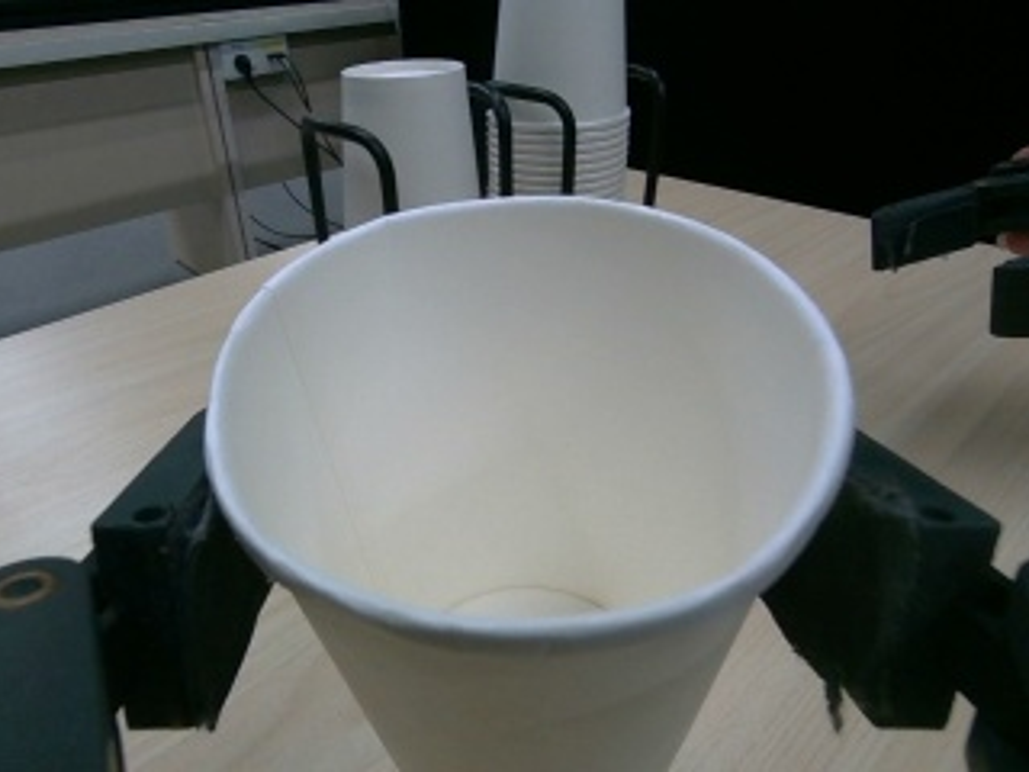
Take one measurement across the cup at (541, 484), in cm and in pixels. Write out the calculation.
Actual span ~ 5.6 cm
Edges: (213, 484), (840, 484)
Span in the image = 840 - 213 = 627 px
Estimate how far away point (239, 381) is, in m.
0.078
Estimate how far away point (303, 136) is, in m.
0.313
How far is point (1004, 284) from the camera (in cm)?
20.3
